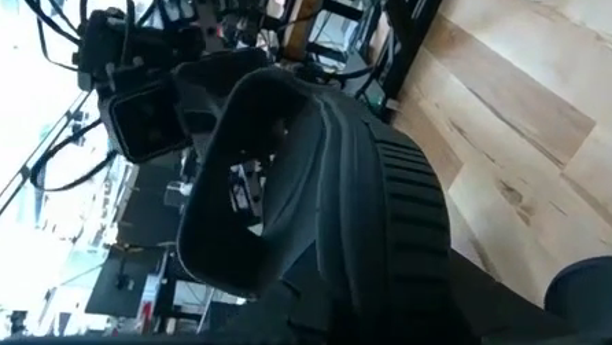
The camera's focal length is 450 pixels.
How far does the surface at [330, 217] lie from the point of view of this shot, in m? Around 0.084m.
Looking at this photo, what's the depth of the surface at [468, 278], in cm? Around 7.3cm.
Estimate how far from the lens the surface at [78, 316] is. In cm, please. Around 394.3cm.
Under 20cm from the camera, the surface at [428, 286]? Yes.
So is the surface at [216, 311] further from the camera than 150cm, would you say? Yes.
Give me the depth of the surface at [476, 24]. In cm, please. Around 45.1cm.
